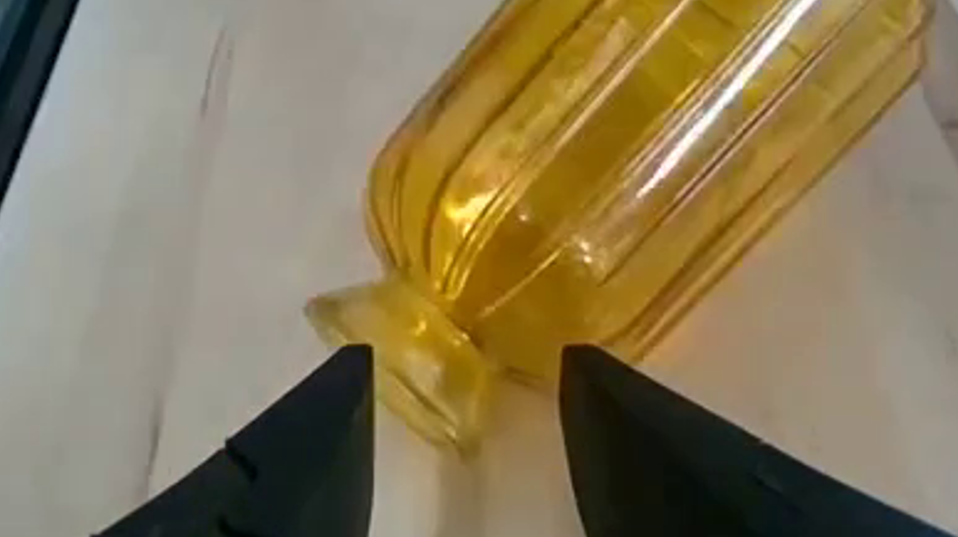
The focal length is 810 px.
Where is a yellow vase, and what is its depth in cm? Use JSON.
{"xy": [691, 55], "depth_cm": 11.8}
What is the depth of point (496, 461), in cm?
14.6
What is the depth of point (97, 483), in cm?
15.3
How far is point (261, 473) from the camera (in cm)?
6.9
